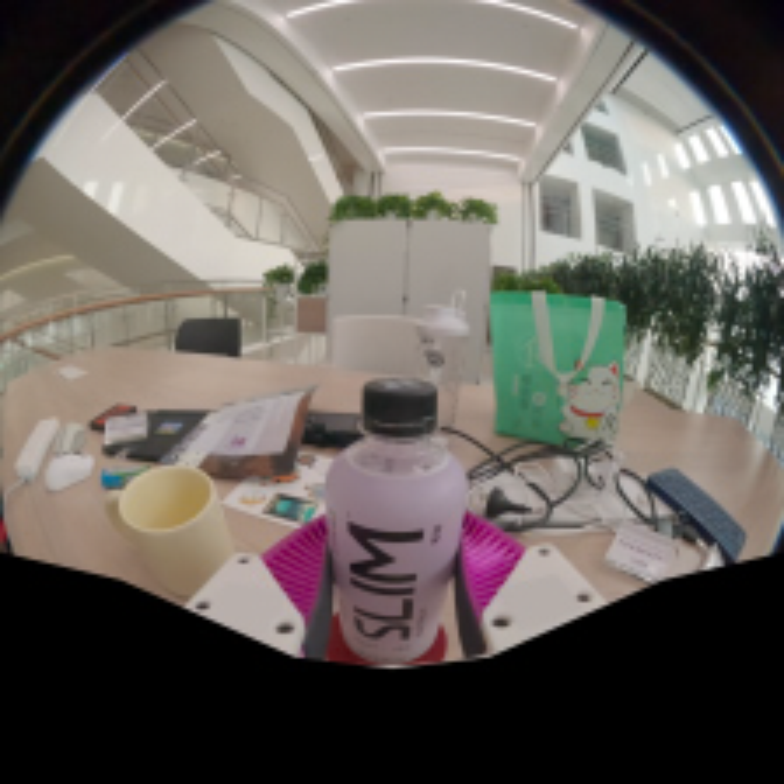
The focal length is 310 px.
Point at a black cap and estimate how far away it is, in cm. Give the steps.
Pixel: (390, 407)
Edges: (365, 407), (435, 407)
Size in pixels = 435 − 365 = 70 px
Real size ≈ 2.2 cm
Distance from the camera = focal length × real size / size in pixels = 310 × 2.2 / 70 = 9.7 cm
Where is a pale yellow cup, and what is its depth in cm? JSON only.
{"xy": [183, 502], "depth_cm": 22.0}
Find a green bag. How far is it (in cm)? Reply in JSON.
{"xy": [558, 358], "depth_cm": 44.9}
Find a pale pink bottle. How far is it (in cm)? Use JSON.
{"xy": [397, 498], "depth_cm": 8.7}
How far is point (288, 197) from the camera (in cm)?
502.8
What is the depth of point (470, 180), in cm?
570.1
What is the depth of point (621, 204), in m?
4.225
